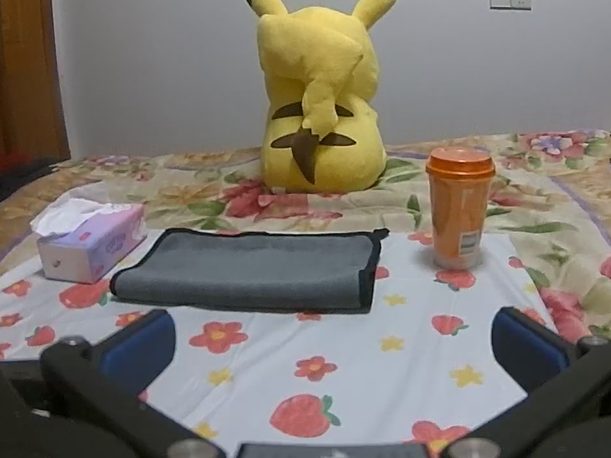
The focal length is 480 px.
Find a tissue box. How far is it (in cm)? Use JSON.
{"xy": [83, 255], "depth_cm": 53.3}
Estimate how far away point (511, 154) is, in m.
1.044
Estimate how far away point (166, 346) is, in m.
0.122
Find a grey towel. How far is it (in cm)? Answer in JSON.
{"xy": [245, 273], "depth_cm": 53.7}
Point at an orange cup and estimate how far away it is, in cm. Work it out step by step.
Pixel: (461, 173)
Edge pixels: (431, 208), (486, 208)
Size in the image = 486 - 431 = 55 px
True size ≈ 6.4 cm
Distance from the camera = focal length * true size / size in the image = 480 * 6.4 / 55 = 55.9 cm
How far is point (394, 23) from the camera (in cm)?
173.8
